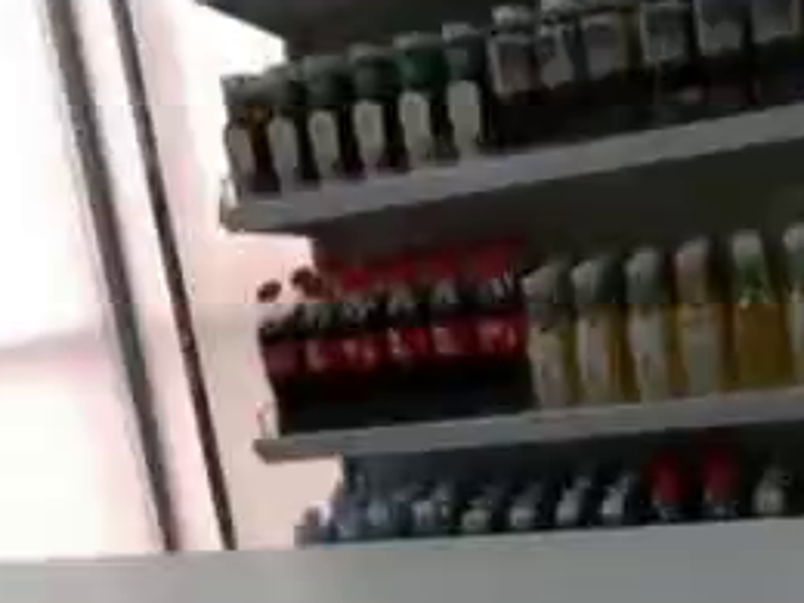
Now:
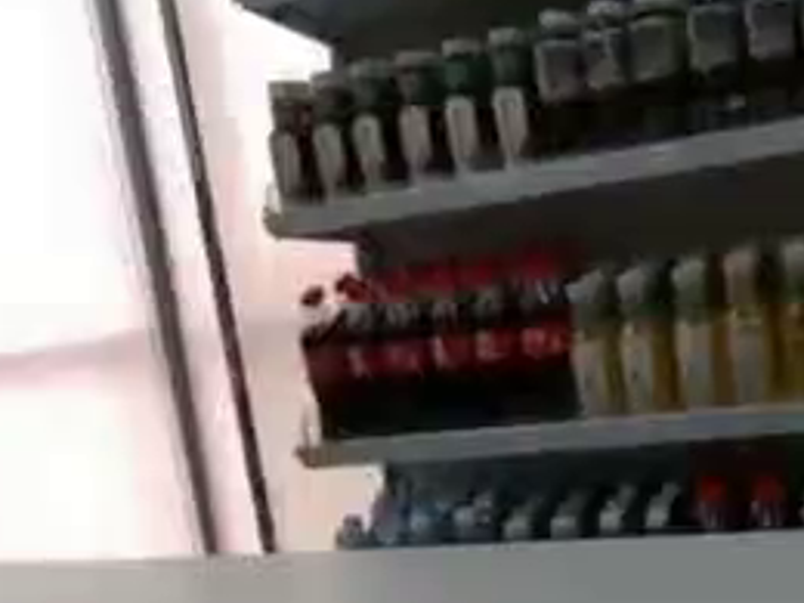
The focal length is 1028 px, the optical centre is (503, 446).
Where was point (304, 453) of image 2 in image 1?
[262, 447]
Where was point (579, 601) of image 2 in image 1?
[532, 593]
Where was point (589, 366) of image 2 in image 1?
[544, 359]
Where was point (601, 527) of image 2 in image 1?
[558, 518]
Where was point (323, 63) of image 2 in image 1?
[276, 56]
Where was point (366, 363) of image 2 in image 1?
[322, 357]
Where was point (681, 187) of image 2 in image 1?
[634, 180]
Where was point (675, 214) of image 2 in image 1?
[628, 208]
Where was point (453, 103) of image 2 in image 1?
[407, 97]
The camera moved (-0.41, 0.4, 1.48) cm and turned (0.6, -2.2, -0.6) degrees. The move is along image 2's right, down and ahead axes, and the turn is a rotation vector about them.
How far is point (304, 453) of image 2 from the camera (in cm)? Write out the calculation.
In image 1: (262, 447)
Lens distortion: small
With the camera's turn undone = (262, 447) rotated by (-0.6, 2.2, 0.6) degrees = (303, 455)
Disparity in y = 455 − 453 = 2 px, too small to triangulate
Estimated depth ≈ 161.0 cm
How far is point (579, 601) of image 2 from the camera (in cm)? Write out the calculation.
In image 1: (532, 593)
Lens distortion: small
With the camera's turn undone = (532, 593) rotated by (-0.6, 2.2, 0.6) degrees = (570, 605)
Disparity in x = 570 − 579 = -9 px, too small to triangulate
Estimated depth ≈ 57.8 cm
